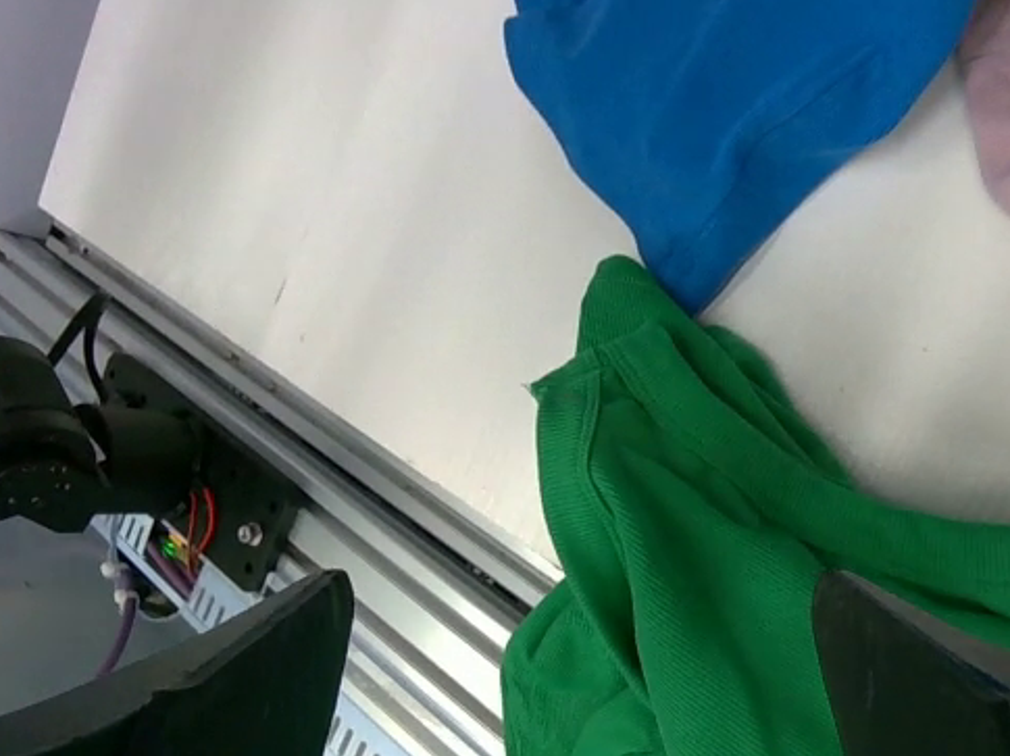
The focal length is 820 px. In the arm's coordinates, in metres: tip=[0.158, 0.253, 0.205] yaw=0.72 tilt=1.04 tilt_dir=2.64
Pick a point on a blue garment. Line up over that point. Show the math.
Blue garment: pixel (702, 101)
Spot straight below the gripper: (779, 572)
Gap right in the picture ~ -0.033 m
Gap up in the picture ~ 0.175 m
Picture right, in the arm's axes = (cos(yaw), sin(yaw)) = (cos(0.72), sin(0.72)) = (0.752, 0.659)
Picture up, in the arm's axes = (-sin(yaw), cos(yaw)) = (-0.659, 0.752)
Move = gap right * picture right + gap up * picture up = -0.033 * (0.752, 0.659) + 0.175 * (-0.659, 0.752) = (-0.140, 0.110) m
New position = tip + move = (0.158, 0.253) + (-0.140, 0.110) = (0.018, 0.363) m
Length of the move = sqrt((-0.140)**2 + 0.110**2) = 0.178 m
Already lined up (within 0.02 m)? 0.178 >= 0.02, so no
